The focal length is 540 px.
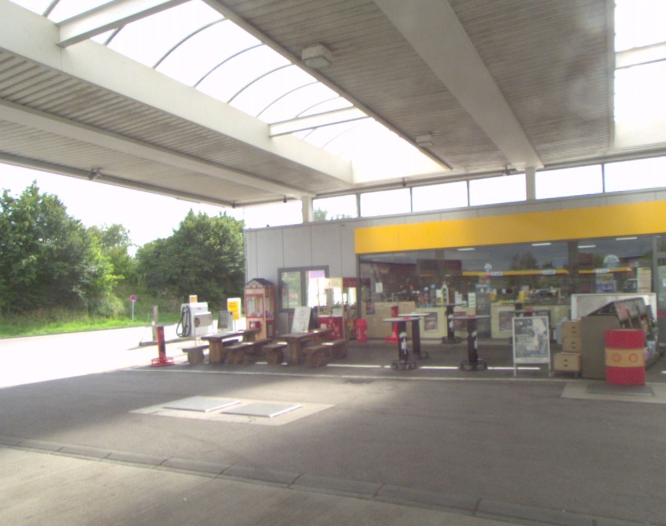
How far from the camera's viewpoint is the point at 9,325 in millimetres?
29392

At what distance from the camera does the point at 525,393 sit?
9.06m

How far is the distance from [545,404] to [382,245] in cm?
939

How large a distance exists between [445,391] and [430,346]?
18.6 feet

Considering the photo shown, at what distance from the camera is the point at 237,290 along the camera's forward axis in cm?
4565

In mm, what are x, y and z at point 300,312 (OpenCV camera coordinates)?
(-1077, 1657, 17619)

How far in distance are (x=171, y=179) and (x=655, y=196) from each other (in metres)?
12.6

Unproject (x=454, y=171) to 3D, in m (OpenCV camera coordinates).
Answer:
(3.41, -2.53, 15.59)

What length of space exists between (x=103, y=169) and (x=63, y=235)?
70.9ft

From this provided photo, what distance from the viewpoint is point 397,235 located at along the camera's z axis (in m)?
16.7

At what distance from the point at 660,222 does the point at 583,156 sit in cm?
249

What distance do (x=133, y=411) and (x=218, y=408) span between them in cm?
137

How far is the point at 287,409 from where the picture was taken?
336 inches

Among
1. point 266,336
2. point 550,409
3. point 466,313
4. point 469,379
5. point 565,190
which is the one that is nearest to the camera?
point 550,409

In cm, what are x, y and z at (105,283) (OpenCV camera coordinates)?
(-1513, 144, 3596)

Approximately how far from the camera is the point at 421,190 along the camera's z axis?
55.9 ft

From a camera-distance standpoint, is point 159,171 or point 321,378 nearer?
point 321,378

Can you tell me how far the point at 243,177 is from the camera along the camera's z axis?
48.8 feet

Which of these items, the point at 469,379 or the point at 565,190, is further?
the point at 565,190

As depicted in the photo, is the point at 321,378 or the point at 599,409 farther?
the point at 321,378

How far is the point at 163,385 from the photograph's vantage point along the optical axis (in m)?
11.8

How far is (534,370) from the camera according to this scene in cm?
1141

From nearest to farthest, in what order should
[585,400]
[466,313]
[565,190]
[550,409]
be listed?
[550,409] → [585,400] → [565,190] → [466,313]
